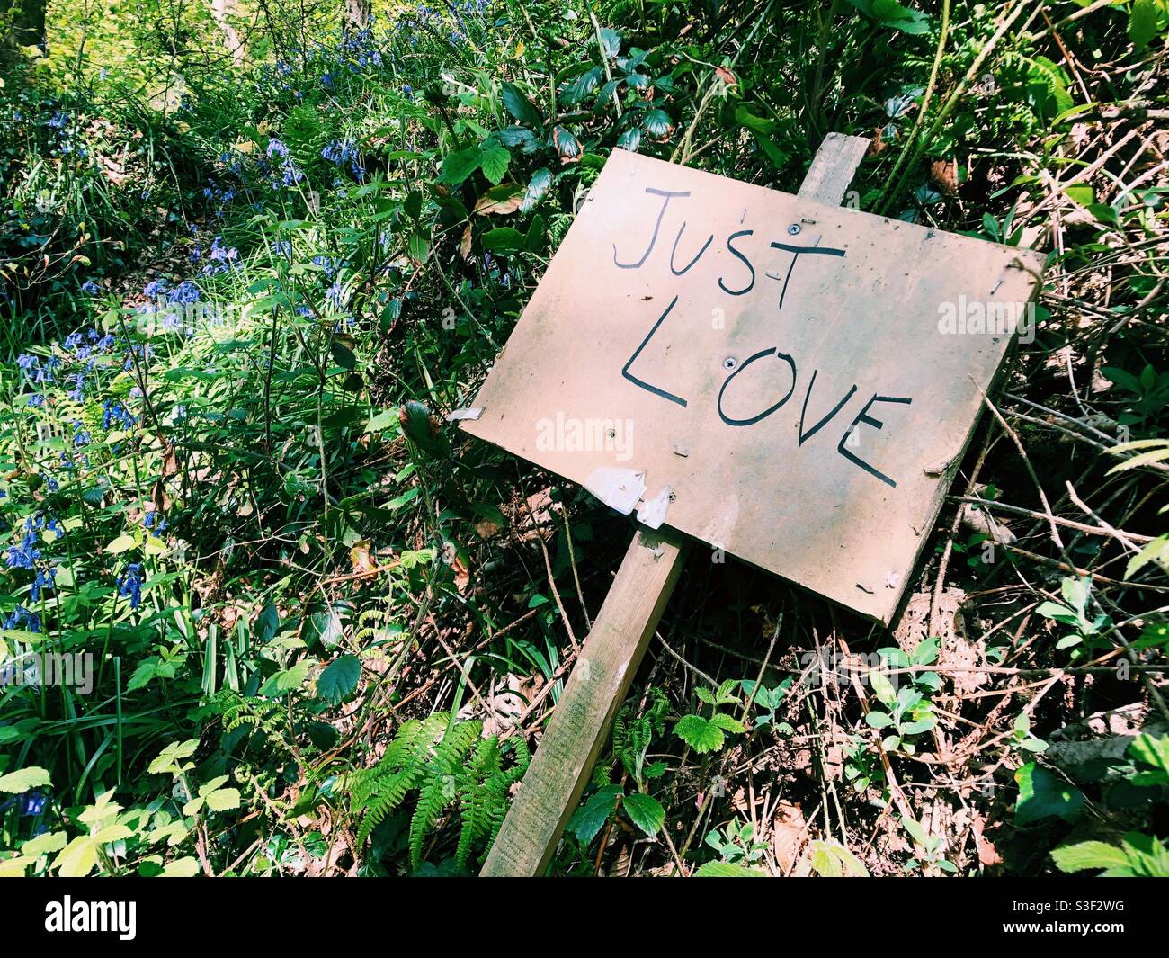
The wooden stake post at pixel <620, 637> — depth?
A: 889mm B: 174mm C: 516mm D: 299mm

A

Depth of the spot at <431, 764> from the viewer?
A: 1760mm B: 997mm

B

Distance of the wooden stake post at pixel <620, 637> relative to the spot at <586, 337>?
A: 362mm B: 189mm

A

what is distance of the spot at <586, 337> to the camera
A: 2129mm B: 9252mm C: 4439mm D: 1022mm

D

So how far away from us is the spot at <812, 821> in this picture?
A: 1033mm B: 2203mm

A

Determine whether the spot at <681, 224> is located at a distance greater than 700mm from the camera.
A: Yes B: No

A

